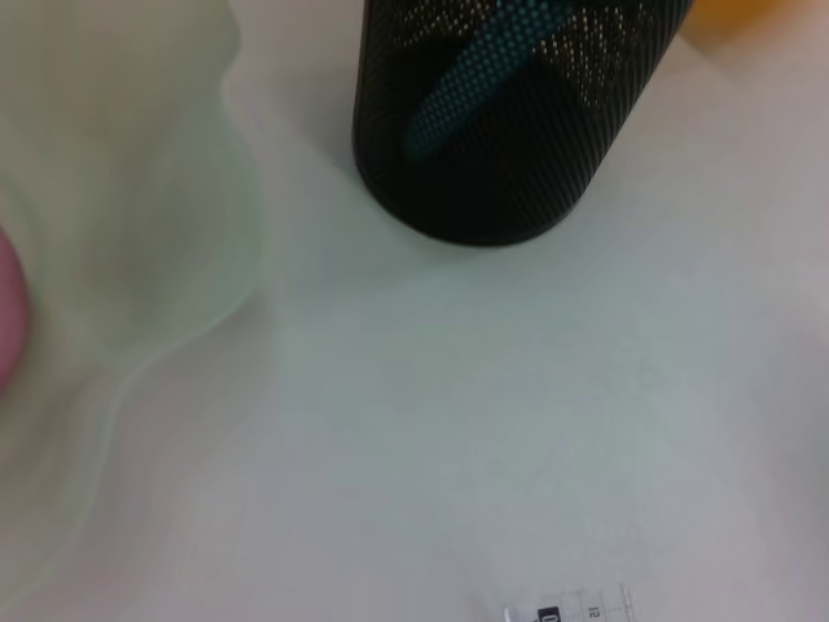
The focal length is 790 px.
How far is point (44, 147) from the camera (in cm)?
24.0
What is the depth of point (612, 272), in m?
0.251
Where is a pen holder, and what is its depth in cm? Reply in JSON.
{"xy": [518, 130], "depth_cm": 20.9}
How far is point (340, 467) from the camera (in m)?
0.214
